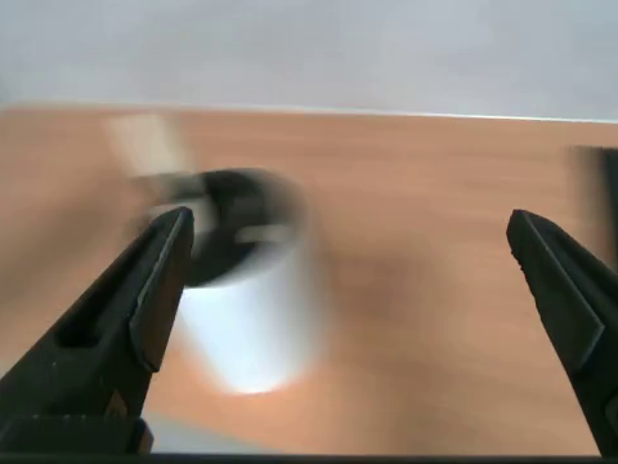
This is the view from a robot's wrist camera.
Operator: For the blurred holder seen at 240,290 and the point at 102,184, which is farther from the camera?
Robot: the point at 102,184
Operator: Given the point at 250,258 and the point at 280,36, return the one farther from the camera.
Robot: the point at 280,36
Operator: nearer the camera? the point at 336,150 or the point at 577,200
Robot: the point at 577,200
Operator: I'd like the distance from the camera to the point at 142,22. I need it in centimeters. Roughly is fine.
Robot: about 76 centimetres
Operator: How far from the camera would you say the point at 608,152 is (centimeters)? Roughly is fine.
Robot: about 65 centimetres
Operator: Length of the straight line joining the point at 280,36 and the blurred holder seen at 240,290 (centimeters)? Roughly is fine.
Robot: about 52 centimetres
